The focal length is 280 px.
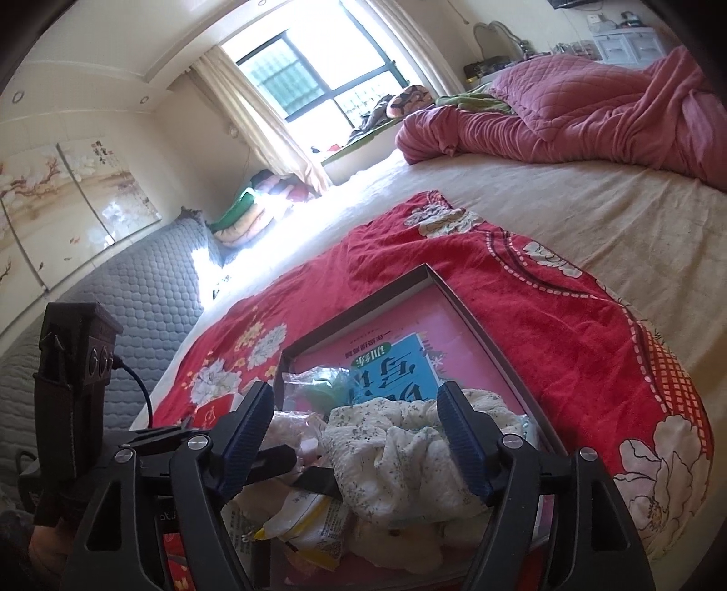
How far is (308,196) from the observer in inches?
96.22

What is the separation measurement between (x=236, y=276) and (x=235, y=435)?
1417 mm

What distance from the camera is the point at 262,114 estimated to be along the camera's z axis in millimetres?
2112

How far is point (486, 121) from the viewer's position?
0.575 metres

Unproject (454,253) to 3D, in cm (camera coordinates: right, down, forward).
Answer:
(12.5, -7.5, 34.5)

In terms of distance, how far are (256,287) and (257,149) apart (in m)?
2.151

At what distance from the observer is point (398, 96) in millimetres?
2261

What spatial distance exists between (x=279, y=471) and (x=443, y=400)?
0.106 metres

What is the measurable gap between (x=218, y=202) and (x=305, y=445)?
3.059 metres

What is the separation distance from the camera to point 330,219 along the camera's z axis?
1.044m

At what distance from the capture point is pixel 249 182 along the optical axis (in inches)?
100.77

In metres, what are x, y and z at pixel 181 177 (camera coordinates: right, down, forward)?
(-1.750, -1.330, 2.154)

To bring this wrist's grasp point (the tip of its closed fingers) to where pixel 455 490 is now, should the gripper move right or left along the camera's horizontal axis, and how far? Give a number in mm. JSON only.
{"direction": "right", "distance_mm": 38}

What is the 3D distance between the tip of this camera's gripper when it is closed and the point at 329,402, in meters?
0.128

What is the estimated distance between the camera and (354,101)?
9.296 feet

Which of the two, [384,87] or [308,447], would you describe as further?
[384,87]

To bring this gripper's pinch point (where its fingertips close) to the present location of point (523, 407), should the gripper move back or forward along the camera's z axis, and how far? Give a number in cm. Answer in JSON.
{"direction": "forward", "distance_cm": 3.6}

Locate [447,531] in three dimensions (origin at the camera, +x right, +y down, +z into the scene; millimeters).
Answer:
(49, 120, 113)

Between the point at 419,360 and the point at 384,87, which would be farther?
the point at 384,87

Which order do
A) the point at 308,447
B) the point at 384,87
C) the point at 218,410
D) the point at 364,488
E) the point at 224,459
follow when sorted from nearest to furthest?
the point at 224,459, the point at 364,488, the point at 308,447, the point at 218,410, the point at 384,87

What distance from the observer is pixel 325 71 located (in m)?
2.569

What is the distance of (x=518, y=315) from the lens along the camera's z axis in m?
0.223

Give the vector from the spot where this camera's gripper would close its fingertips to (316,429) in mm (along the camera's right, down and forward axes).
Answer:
(-29, 41, 42)

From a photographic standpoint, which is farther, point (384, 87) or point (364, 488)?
point (384, 87)

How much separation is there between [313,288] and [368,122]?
9.664ft

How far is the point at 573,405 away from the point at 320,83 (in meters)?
3.912

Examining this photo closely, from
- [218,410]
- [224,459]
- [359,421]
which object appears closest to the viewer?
[224,459]
